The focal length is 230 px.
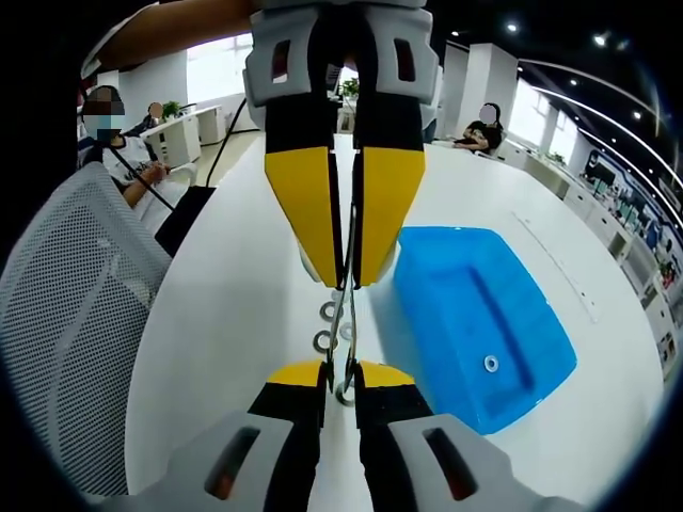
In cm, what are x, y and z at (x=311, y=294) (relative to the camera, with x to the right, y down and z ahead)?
(-2.9, 3.0, 19.4)

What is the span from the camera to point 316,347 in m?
0.158

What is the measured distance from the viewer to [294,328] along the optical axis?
16.9 cm

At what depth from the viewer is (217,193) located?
1.049 feet

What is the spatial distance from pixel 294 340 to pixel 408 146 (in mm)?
149

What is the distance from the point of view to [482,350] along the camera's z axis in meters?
0.158

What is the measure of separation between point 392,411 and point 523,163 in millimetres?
3351

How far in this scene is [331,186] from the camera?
6.8cm

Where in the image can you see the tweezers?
[345, 320]

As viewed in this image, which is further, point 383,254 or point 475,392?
point 475,392

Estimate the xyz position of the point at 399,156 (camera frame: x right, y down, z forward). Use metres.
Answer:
(0.017, -0.033, 0.064)

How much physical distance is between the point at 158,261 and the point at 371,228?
250 mm

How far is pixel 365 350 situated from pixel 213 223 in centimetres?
24.3

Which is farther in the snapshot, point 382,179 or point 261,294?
point 261,294

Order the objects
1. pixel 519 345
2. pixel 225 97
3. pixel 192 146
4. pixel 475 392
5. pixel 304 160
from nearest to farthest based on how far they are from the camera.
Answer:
pixel 304 160 < pixel 475 392 < pixel 519 345 < pixel 192 146 < pixel 225 97

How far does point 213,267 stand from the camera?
206 mm

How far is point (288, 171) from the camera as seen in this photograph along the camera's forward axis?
0.212 ft

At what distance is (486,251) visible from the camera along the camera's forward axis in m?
0.209
